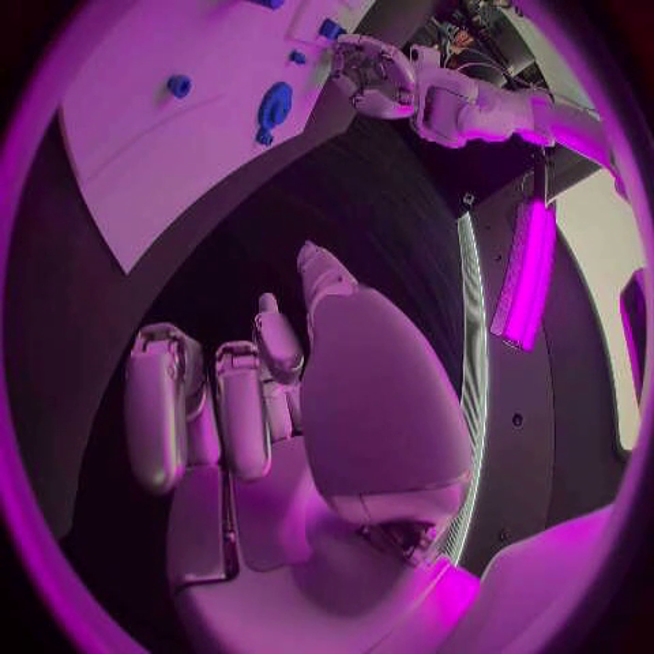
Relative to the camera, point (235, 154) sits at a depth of 19.8 centimeters.
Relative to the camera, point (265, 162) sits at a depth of 29.7 centimeters.
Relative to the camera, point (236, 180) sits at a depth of 25.5 centimeters.
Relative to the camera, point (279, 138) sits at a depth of 27.5 centimeters.
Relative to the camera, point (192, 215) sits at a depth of 20.6 centimeters.
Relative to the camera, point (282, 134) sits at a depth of 26.9 centimeters.
